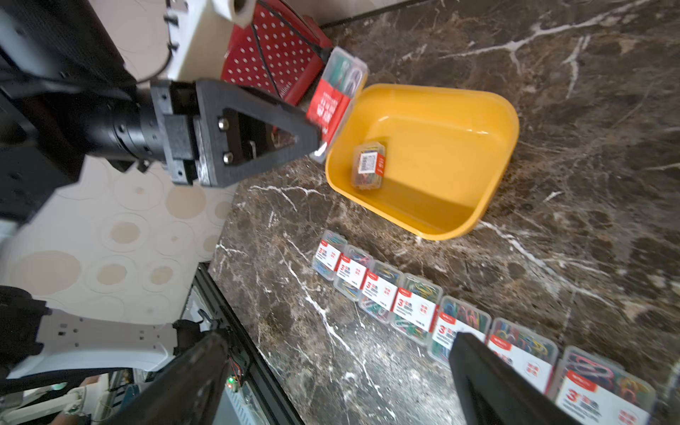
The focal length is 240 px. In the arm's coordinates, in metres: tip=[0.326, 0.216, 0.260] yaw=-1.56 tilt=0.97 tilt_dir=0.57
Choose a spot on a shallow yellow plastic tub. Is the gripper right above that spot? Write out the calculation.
Shallow yellow plastic tub: pixel (447, 133)
Spot straight below the gripper: (465, 313)
Offset right in the image ~ 0.006 m (measured parallel to the ground, though from here the point appears left of the landing spot)
Offset up in the image ~ 0.221 m
Image right, in the arm's axes = (cos(yaw), sin(yaw)) = (cos(-1.56), sin(-1.56)) = (0.011, -1.000)
Image up, in the arm's axes = (-sin(yaw), cos(yaw)) = (1.000, 0.011)
Move = offset right * image right + offset up * image up = 0.006 * (0.011, -1.000) + 0.221 * (1.000, 0.011) = (0.221, -0.004) m
Target = tip + move = (0.326, 0.216) + (0.221, -0.004) = (0.547, 0.212) m
Length of the move = sqrt(0.221**2 + (-0.004)**2) = 0.221 m
Lined up (within 0.02 m)? 0.221 >= 0.02, so no
